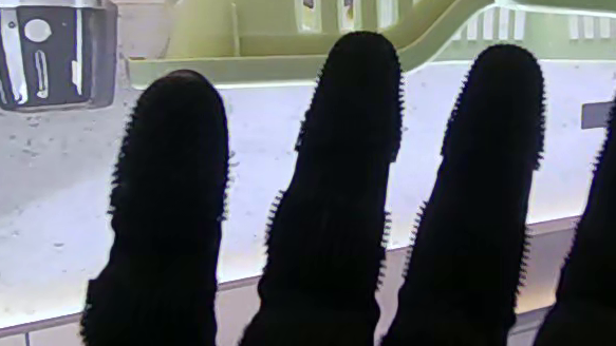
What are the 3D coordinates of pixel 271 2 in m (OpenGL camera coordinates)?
(-0.017, 0.081, -0.273)

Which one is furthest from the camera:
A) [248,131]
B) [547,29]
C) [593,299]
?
[248,131]

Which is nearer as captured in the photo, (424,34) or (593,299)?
(593,299)

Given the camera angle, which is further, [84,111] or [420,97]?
[420,97]

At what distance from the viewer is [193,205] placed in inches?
3.93

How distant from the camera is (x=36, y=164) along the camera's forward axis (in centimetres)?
57.0

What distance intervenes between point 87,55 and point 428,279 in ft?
1.846

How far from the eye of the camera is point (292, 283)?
9.6 centimetres

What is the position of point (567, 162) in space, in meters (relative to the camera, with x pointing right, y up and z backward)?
(0.357, 0.011, -0.754)

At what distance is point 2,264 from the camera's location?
582 millimetres

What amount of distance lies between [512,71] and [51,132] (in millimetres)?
538

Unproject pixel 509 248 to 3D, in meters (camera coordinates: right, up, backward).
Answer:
(0.035, -0.013, -0.097)

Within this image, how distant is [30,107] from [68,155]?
2.12 inches

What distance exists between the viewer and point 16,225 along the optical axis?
1.896 feet

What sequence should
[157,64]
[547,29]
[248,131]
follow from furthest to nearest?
[248,131], [547,29], [157,64]

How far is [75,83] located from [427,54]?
0.414m

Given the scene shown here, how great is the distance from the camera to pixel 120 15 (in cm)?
60.4

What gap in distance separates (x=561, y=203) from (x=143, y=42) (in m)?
0.572

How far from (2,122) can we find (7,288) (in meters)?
0.150

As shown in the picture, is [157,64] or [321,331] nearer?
[321,331]

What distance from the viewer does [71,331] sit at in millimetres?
615

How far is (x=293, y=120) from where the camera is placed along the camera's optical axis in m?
0.674

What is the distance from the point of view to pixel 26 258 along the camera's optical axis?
0.588 m
